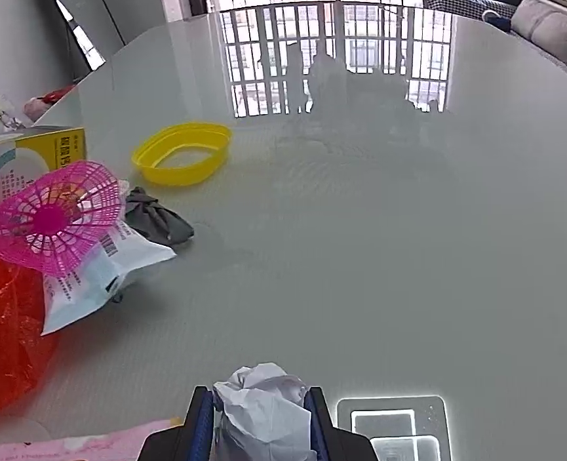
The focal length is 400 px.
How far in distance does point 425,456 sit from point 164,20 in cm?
241.9

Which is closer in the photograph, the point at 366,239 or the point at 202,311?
the point at 202,311

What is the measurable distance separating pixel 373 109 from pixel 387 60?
7.56 inches

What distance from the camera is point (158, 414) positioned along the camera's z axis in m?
0.158

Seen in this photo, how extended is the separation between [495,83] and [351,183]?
352 mm

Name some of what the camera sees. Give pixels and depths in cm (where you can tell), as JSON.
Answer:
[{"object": "magenta lattice-ribbed basket", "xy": [55, 217]}, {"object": "crumpled white paper ball", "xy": [265, 433], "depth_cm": 9.2}, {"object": "bright yellow bowl", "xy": [183, 155], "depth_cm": 33.1}, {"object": "bench", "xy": [484, 269], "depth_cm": 21.6}]

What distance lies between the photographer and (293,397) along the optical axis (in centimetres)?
10.6

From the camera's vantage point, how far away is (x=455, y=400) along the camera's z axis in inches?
6.15

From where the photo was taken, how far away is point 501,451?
135 mm

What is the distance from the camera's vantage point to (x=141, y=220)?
0.788 ft

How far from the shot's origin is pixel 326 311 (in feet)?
0.652

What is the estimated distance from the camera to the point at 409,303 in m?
0.199

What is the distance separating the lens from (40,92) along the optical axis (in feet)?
5.258

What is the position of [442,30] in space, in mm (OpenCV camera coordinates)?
(325, -425, 718)

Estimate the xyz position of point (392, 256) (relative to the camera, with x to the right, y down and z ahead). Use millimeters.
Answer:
(63, 13, 227)

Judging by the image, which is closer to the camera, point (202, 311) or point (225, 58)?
point (202, 311)

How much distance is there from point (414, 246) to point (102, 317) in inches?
7.22

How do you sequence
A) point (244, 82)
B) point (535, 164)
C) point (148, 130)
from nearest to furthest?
point (535, 164), point (148, 130), point (244, 82)
